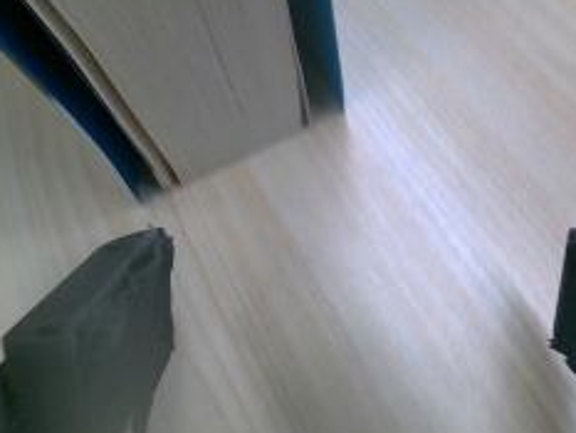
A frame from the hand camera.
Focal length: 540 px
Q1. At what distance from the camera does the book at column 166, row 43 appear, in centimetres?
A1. 10.7cm

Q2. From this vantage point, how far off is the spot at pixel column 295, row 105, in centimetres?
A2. 13.9cm

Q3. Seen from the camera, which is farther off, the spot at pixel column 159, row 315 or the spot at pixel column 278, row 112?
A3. The spot at pixel column 278, row 112

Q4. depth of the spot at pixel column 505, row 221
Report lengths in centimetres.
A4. 12.6cm

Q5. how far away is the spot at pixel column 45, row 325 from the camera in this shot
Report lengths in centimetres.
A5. 6.4cm

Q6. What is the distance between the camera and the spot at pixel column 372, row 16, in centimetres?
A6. 15.9cm

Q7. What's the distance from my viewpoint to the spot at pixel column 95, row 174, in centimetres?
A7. 15.3cm

